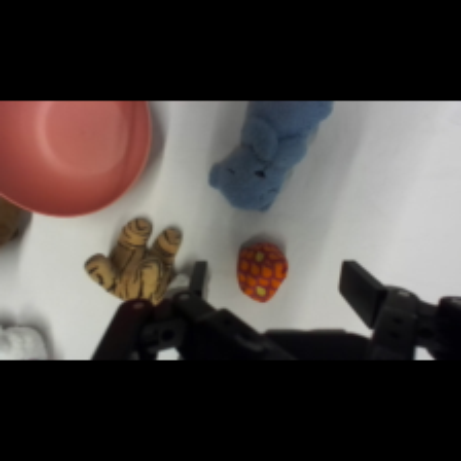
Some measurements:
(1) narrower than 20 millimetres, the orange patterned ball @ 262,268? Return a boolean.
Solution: false
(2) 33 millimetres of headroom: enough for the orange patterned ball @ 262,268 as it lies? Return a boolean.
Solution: false
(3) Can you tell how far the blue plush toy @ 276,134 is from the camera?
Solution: Estimated at 238 millimetres.
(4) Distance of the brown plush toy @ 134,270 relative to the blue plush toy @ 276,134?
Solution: ~200 millimetres
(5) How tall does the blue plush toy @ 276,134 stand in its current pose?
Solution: Its top is 66 millimetres up.
